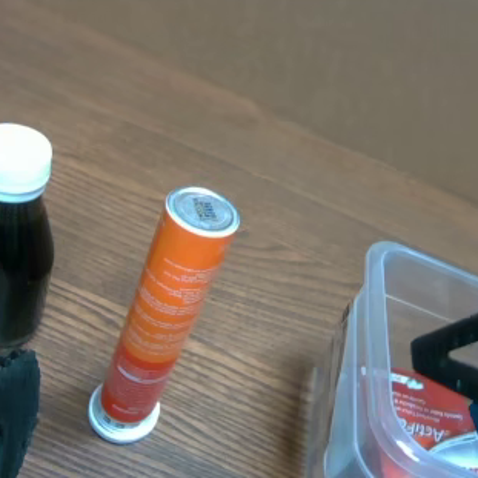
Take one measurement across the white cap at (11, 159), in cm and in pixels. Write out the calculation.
Physical size ≈ 3.5 cm
Edge pixels: (11, 123), (11, 202)
Size in pixels = 202 − 123 = 79 px
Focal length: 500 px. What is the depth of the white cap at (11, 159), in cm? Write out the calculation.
Distance = focal length × physical size / size in pixels = 500 × 3.5 / 79 = 22.2 cm
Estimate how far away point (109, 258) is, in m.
0.329
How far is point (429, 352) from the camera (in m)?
0.220
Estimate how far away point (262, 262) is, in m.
0.387
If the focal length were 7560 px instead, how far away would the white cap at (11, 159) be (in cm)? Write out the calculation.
Distance = focal length × physical size / size in pixels = 7560 × 3.5 / 79 = 334.9 cm
